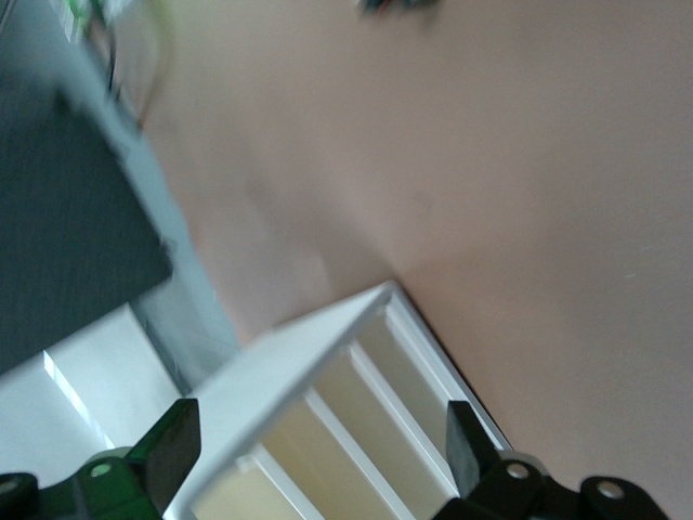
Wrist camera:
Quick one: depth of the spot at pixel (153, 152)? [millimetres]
658 mm
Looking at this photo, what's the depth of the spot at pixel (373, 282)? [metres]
0.489 m
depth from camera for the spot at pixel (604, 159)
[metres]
0.277 m
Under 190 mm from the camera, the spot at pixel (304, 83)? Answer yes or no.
no
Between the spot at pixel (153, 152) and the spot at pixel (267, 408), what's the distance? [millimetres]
495 mm
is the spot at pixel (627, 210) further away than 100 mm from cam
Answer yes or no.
yes
